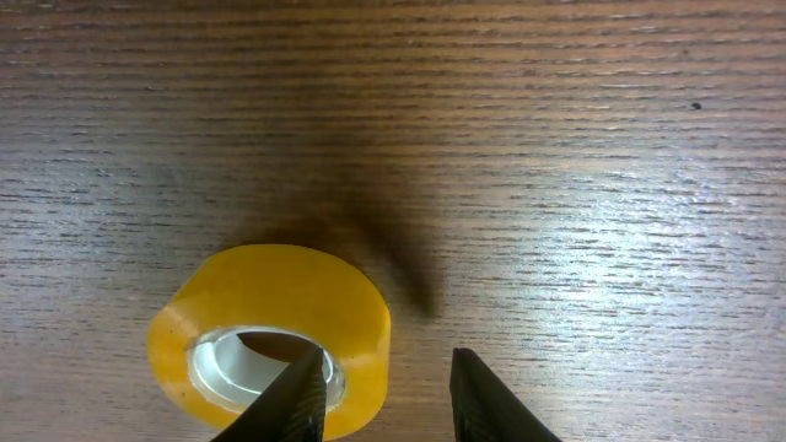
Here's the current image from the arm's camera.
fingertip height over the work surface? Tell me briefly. I'd estimate 0.6 inches.
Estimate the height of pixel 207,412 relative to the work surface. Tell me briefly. Its height is 0.6 inches.
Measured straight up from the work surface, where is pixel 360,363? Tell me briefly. Its height is 0.8 inches.
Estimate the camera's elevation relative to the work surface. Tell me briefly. The camera is at 3.4 inches.
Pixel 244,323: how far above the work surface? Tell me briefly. It's 0.7 inches up.
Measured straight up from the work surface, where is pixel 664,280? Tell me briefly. It's 0.0 inches up.
